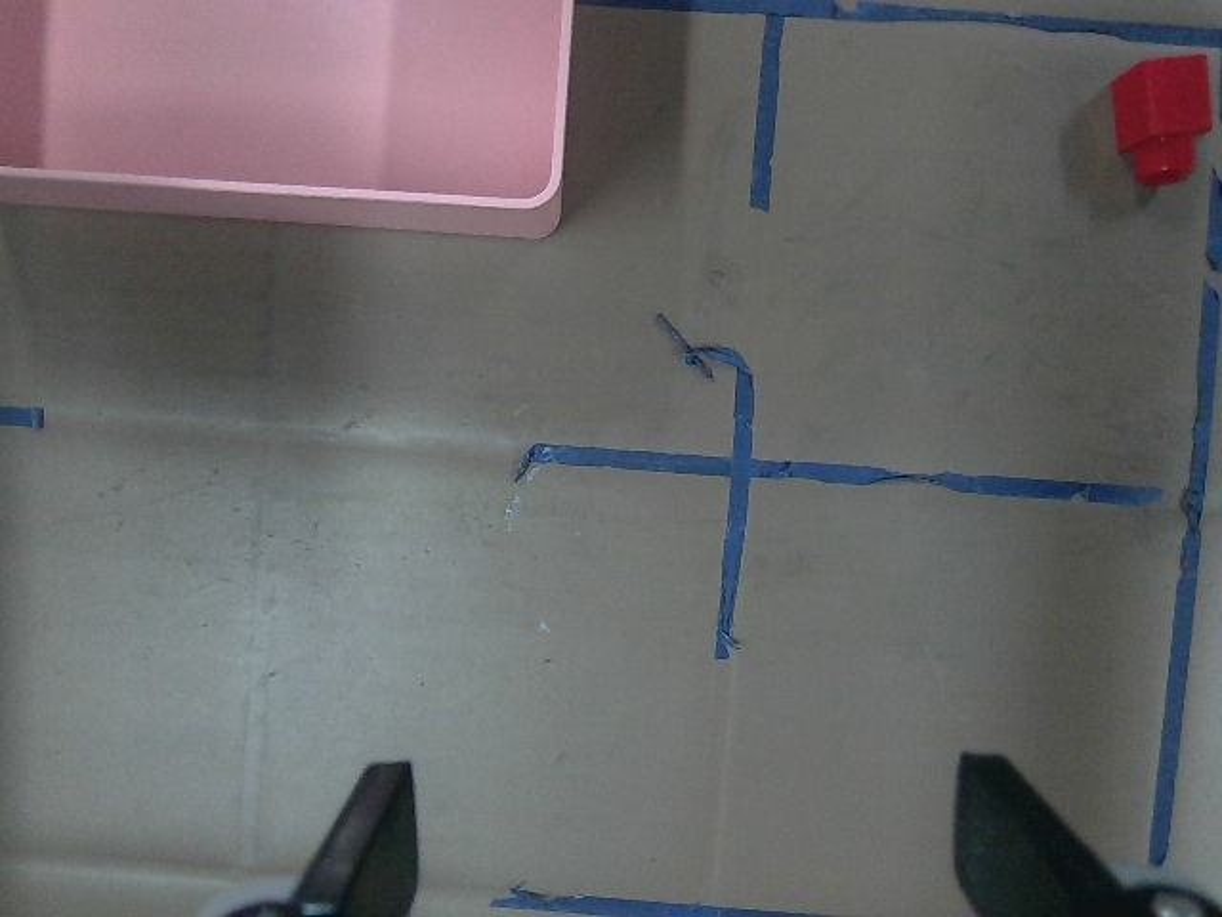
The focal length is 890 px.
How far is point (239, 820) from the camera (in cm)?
48.1
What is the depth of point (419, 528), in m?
0.474
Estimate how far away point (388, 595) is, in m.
0.476
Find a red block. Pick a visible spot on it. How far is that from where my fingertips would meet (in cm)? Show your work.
Where the fingertips would meet: pixel (680, 778), depth ≈ 16.0 cm
Red block: pixel (1163, 115), depth ≈ 42.8 cm
Ahead = object depth - fingertip depth = 42.8 - 16.0 = 26.8 cm
Right of the fingertips ≈ 25.5 cm
Down from the fingertips ≈ -22.4 cm
Straight-line distance = sqrt(ahead^2 + right^2 + down^2) = sqrt(26.8^2 + 25.5^2 + (-22.4)^2) = 43.2 cm
